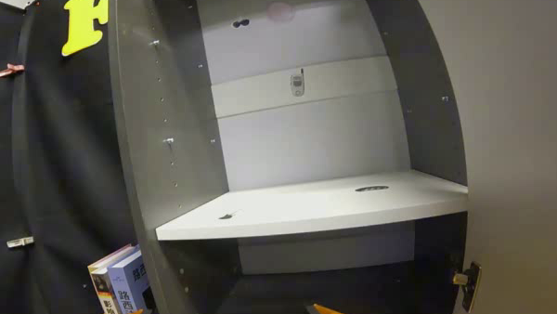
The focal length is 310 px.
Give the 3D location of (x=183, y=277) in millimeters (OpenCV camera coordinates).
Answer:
(-114, 170, 330)

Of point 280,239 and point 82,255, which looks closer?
point 280,239

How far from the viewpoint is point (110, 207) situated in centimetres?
72.0

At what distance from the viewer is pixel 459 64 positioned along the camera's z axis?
8.87 inches

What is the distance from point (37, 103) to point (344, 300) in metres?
1.08

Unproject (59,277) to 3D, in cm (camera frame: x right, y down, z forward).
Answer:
(-69.8, 44.3, 70.4)

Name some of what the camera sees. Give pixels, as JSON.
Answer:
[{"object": "open cabinet", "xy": [296, 208]}]

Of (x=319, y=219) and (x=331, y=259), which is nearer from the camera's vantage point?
(x=319, y=219)

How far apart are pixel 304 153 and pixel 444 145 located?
247 millimetres

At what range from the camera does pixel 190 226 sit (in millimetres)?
300

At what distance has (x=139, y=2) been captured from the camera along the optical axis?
33.2 centimetres

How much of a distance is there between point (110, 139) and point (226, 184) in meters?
0.44

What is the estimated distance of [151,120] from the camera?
32.4 cm

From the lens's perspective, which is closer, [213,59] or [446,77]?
[446,77]

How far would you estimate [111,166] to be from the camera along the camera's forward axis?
0.72m

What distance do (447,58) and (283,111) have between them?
12.68 inches

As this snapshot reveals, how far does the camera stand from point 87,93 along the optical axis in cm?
74.2

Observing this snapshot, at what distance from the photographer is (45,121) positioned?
74.3 centimetres
